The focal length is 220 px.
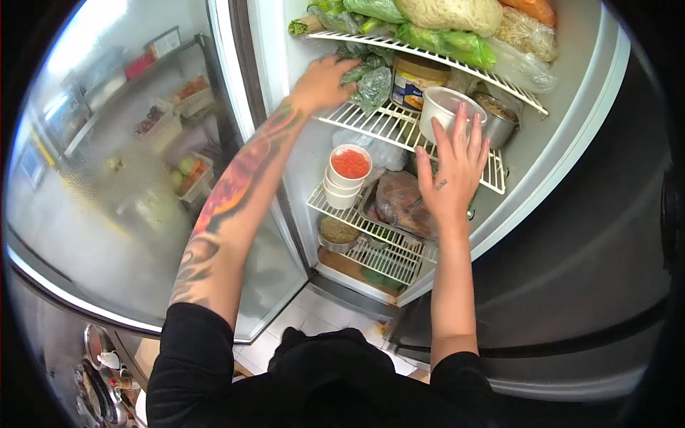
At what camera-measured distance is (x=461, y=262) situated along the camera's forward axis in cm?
33.3

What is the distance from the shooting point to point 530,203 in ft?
0.862

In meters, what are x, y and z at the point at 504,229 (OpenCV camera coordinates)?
(0.304, 0.019, 0.335)

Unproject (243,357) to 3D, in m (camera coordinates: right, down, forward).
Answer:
(-0.695, 0.957, 1.197)

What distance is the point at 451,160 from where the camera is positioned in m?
0.293

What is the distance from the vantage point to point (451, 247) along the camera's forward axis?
333mm

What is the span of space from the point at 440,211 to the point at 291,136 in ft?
0.839

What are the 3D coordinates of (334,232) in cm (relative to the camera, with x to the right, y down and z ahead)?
(-3.4, 4.9, 84.8)

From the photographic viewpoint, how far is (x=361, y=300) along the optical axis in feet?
4.086

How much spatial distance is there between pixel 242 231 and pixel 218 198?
0.176 feet

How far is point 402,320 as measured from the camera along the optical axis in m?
1.311

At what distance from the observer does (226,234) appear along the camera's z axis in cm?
25.0

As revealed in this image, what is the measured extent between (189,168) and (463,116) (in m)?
1.546

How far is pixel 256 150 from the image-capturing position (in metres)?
0.281

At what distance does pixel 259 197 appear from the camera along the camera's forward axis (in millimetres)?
289
